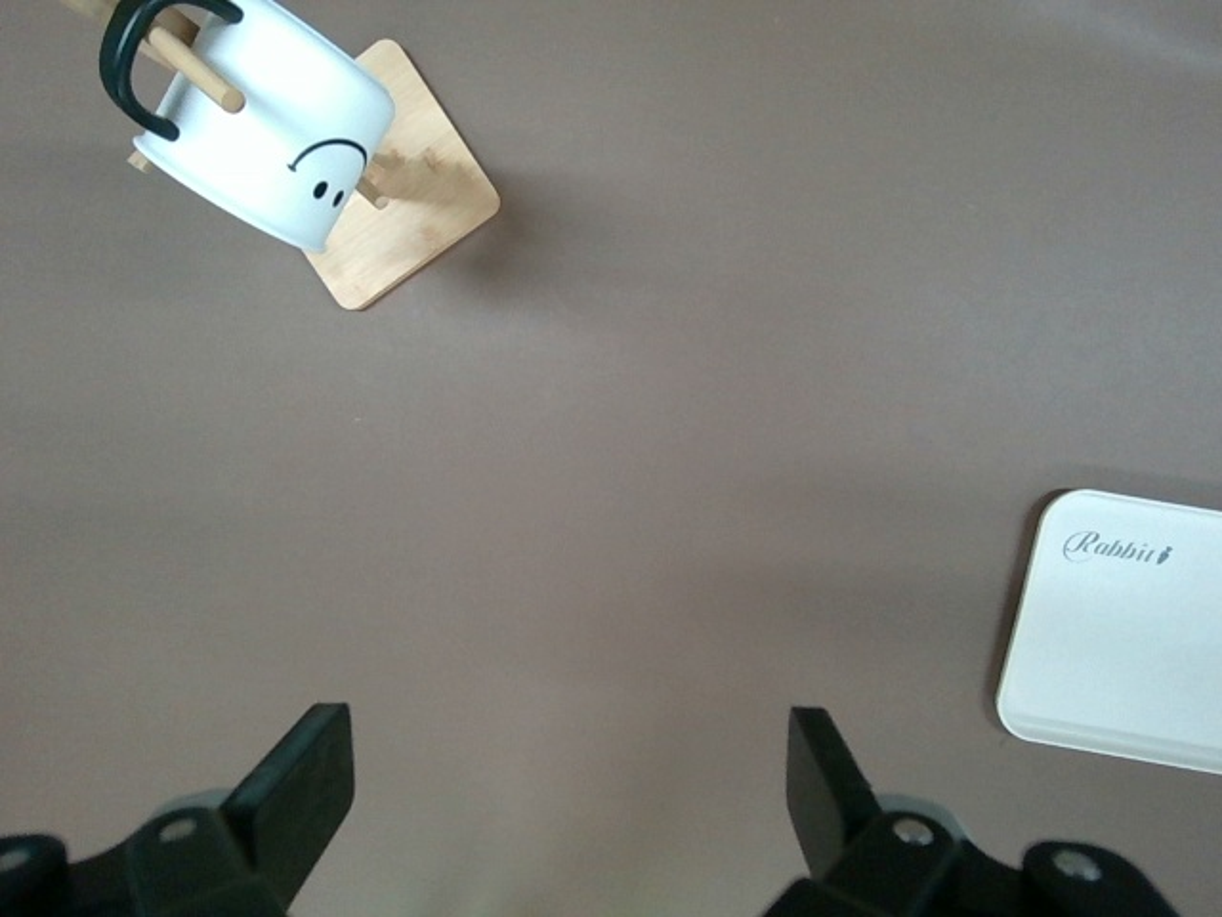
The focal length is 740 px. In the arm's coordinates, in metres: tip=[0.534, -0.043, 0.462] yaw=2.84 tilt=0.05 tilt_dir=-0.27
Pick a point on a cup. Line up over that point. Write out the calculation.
Cup: at (281, 163)
Spot straight below the gripper: (633, 490)
Gap right in the image ≈ -0.149 m
Gap up in the image ≈ 0.188 m
Image right, in the arm's axes = (cos(yaw), sin(yaw)) = (cos(2.84), sin(2.84)) = (-0.955, 0.297)
Image up, in the arm's axes = (-sin(yaw), cos(yaw)) = (-0.297, -0.955)
Move = gap right × image right + gap up × image up = -0.149 × (-0.955, 0.297) + 0.188 × (-0.297, -0.955) = (0.086, -0.224) m
Target = tip + move = (0.534, -0.043) + (0.086, -0.224) = (0.620, -0.267) m
Distance to move = √(0.086² + (-0.224)²) = 0.240 m
Already lined up (within 0.02 m)? 0.240 ≥ 0.02, so no
